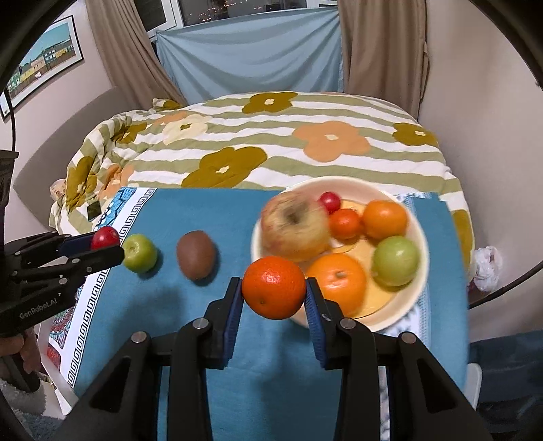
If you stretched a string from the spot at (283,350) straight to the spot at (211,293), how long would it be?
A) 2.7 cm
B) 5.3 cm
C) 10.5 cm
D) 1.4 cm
C) 10.5 cm
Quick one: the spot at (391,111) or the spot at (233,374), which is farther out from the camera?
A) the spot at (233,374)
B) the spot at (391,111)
B) the spot at (391,111)
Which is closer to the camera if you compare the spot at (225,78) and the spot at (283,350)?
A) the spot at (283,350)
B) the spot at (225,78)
A) the spot at (283,350)
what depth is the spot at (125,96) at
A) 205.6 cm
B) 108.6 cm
B) 108.6 cm
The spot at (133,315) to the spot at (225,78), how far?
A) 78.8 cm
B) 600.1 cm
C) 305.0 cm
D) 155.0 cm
D) 155.0 cm
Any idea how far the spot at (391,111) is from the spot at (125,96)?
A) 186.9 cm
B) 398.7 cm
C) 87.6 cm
A) 186.9 cm
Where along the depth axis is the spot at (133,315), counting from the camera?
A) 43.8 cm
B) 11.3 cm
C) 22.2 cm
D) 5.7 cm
C) 22.2 cm
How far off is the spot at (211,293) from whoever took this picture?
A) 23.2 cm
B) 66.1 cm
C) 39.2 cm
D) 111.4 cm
A) 23.2 cm
